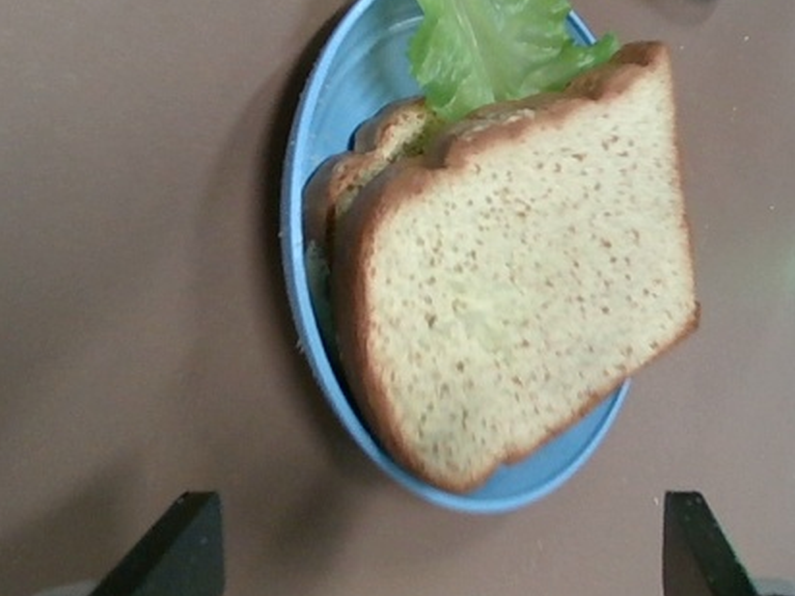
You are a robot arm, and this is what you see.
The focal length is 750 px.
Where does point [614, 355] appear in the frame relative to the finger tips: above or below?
In the frame, point [614, 355] is above the finger tips.
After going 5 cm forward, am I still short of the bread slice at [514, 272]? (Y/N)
Y.
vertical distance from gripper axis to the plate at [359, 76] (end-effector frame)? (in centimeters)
It's 10.4 cm up.
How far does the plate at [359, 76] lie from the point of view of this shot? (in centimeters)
The camera is 25.3 cm from the plate at [359, 76].
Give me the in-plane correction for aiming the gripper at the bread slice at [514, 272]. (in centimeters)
1.7 cm to the right and 4.0 cm up should do it.
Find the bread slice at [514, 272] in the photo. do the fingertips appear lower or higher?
The fingertips are lower in the photo.
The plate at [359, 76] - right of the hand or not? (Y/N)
N.
